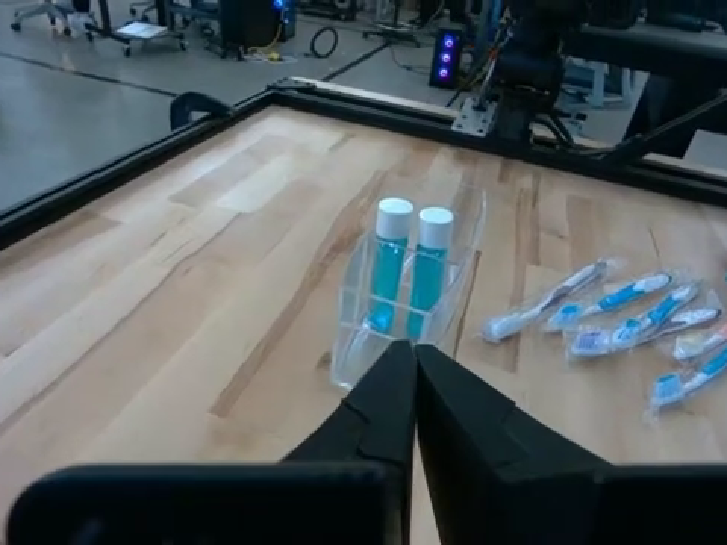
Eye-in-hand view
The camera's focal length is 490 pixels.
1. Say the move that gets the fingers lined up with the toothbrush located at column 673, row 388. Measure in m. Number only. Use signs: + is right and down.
0.191, 0.124
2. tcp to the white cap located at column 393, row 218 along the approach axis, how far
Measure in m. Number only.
0.205
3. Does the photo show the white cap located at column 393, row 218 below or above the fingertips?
above
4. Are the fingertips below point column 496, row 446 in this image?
no
